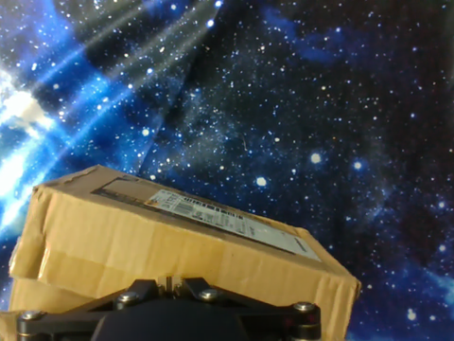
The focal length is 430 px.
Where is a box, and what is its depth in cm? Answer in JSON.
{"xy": [118, 230], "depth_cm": 26.6}
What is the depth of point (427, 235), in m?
0.387
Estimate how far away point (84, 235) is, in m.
0.267
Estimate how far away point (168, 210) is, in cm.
30.2
